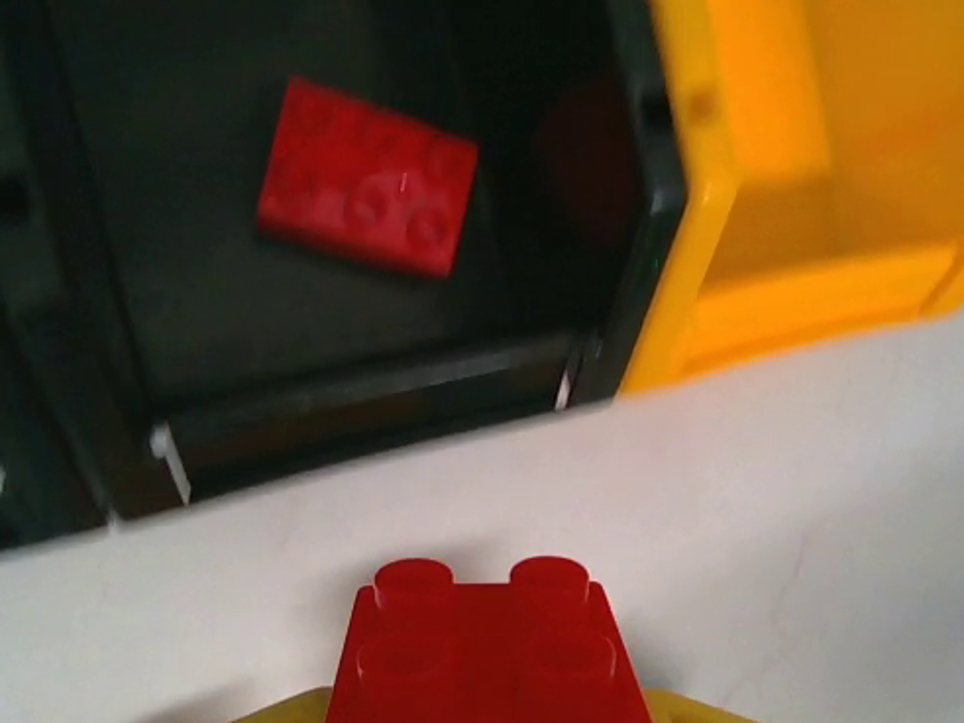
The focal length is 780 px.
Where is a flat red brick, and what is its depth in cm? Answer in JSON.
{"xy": [366, 177], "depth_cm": 18.5}
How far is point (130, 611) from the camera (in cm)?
19.2
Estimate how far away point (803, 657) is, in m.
0.26
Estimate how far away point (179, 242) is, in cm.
19.0
